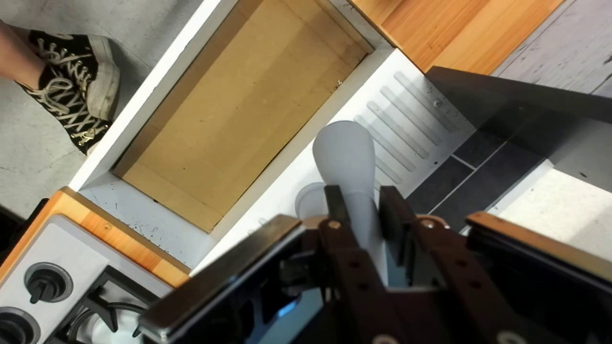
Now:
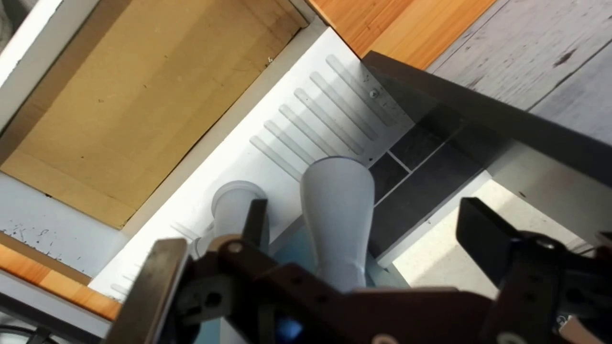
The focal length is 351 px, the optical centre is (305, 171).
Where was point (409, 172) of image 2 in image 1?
[473, 170]
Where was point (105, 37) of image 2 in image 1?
[209, 70]
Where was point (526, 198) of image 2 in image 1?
[587, 178]
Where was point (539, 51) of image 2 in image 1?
[590, 54]
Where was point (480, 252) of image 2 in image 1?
on the gripper
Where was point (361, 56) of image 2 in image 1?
[425, 71]
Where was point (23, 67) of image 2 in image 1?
[154, 93]
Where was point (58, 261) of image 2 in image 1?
[166, 252]
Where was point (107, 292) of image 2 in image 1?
hidden
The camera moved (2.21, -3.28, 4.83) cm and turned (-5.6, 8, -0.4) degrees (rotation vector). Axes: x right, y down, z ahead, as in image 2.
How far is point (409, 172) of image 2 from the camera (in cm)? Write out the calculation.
Match in image 1: (473, 170)
Lens distortion: small
With the camera's turn undone = (473, 170) rotated by (5.6, -8, 0.4) degrees = (417, 137)
Parallax in y = 137 - 172 = -35 px
Pixels from centre = 137 - 171 = -34 px
Depth = (focal length * move down - pixels from centre * move ahead) / parallax = (351 * (-3.28) - (-34) * 4.83) / (-35) = (-1151.28 - (-164.22)) / (-35) = -987.06 / (-35) = 28.2 cm
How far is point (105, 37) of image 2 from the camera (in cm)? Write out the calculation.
Match in image 1: (209, 70)
Lens distortion: small
With the camera's turn undone = (209, 70) rotated by (5.6, -8, 0.4) degrees = (150, 24)
Parallax in x = 150 - 105 = 45 px
Pixels from centre = 150 - 305 = -155 px
Depth = (focal length * move right - pixels from centre * move ahead) / parallax = (351 * 2.21 - (-155) * 4.83) / 45 = (775.71 - (-748.65)) / 45 = 1524.36 / 45 = 33.9 cm
